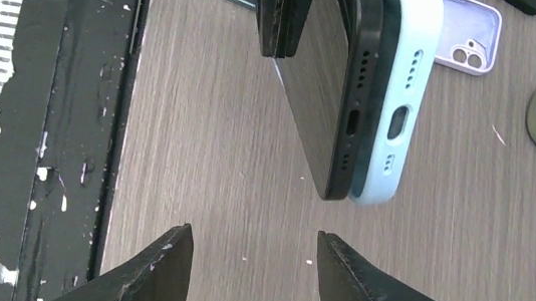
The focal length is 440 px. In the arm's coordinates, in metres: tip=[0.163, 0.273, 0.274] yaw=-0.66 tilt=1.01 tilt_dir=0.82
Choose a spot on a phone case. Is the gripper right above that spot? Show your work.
Phone case: pixel (467, 51)
Spot straight below the gripper: (219, 240)
Gap right in the image ≈ 0.256 m
Gap up in the image ≈ 0.199 m
Image right, in the arm's axes = (cos(yaw), sin(yaw)) = (cos(-0.66), sin(-0.66)) = (0.790, -0.613)
Image up, in the arm's axes = (-sin(yaw), cos(yaw)) = (0.613, 0.790)
Move = gap right × image right + gap up × image up = 0.256 × (0.790, -0.613) + 0.199 × (0.613, 0.790) = (0.324, 0.000) m
Target = tip + move = (0.163, 0.273) + (0.324, 0.000) = (0.487, 0.273) m
Distance to move = √(0.324² + 0.000²) = 0.324 m
Lined up (within 0.02 m)? 0.324 ≥ 0.02, so no
